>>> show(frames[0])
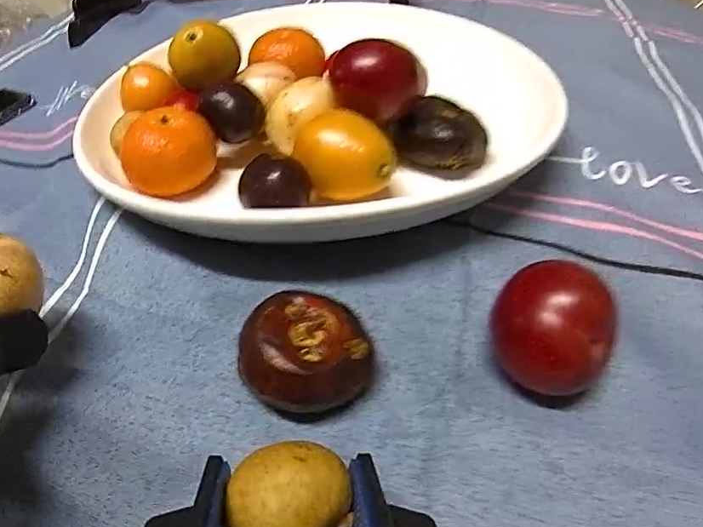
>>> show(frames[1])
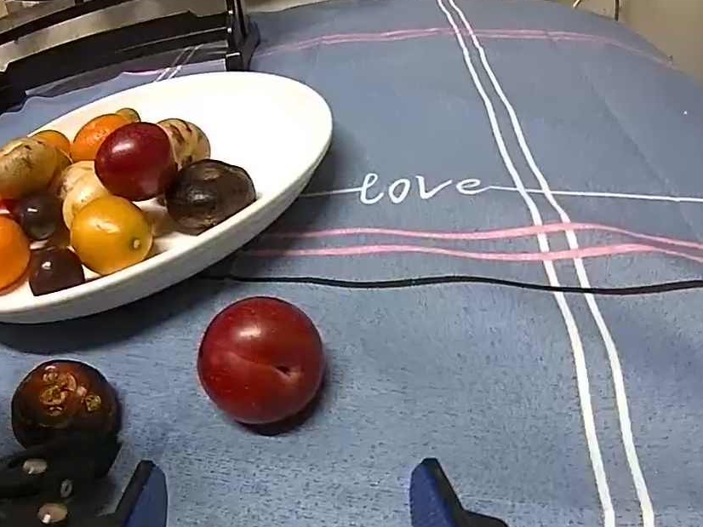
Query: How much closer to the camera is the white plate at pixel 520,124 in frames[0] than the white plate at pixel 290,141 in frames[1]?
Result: 6.2 centimetres
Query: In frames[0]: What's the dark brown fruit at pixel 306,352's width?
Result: 4.1 centimetres
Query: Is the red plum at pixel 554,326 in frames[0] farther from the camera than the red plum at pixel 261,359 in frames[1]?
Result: no
